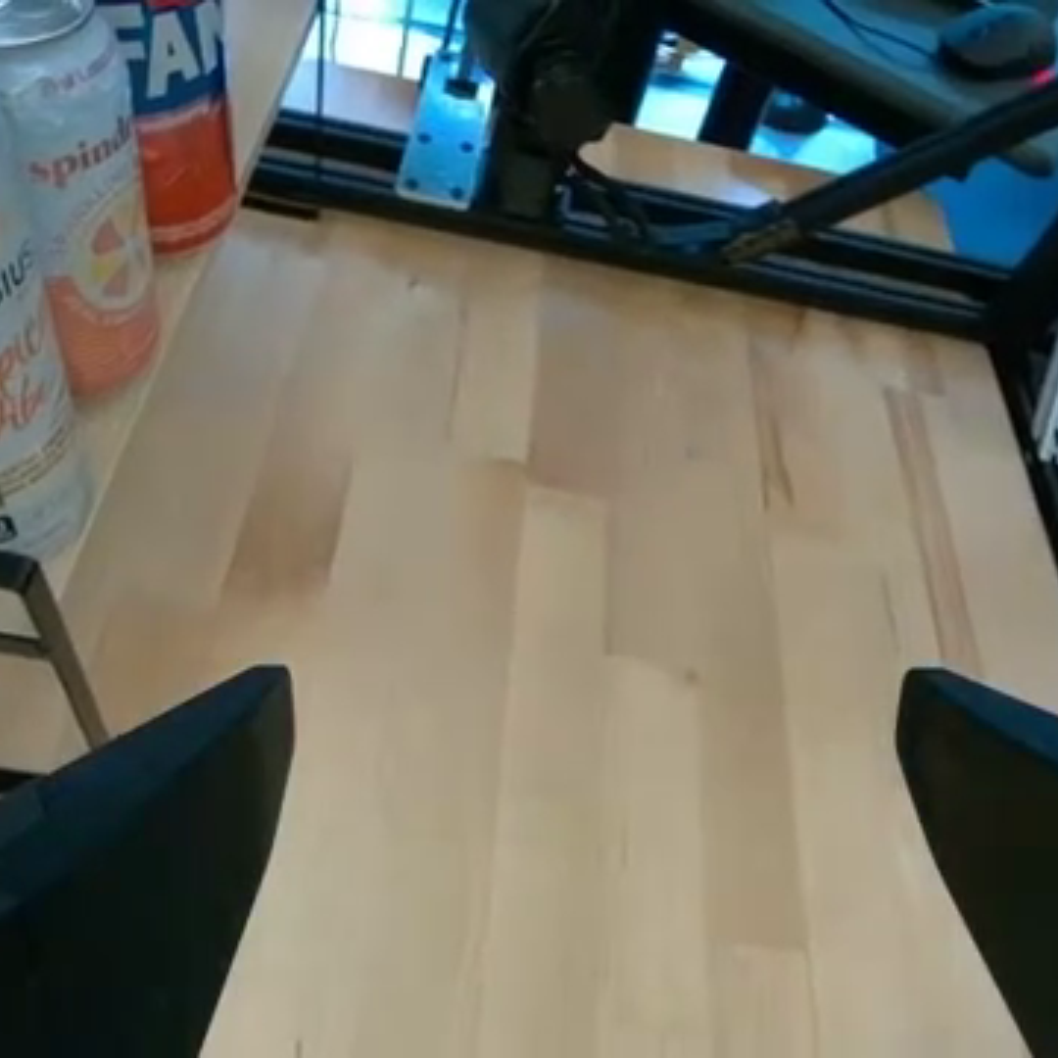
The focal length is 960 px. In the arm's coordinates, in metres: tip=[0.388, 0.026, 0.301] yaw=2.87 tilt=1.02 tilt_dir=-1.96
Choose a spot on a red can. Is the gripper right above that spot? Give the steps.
Red can: pixel (180, 195)
Where the gripper would land: below the picture
Offset right in the picture ≈ -0.107 m
Offset up in the picture ≈ 0.256 m
Picture right, in the arm's axes = (cos(yaw), sin(yaw)) = (cos(2.87), sin(2.87)) = (-0.963, 0.268)
Picture up, in the arm's axes = (-sin(yaw), cos(yaw)) = (-0.268, -0.963)
Move = offset right × picture right + offset up × picture up = -0.107 × (-0.963, 0.268) + 0.256 × (-0.268, -0.963) = (0.034, -0.275) m
Goal = tip + move = (0.388, 0.026) + (0.034, -0.275) = (0.422, -0.249) m
Distance to move = √(0.034² + (-0.275)²) = 0.277 m
Lined up (within 0.02 m)? 0.277 ≥ 0.02, so no
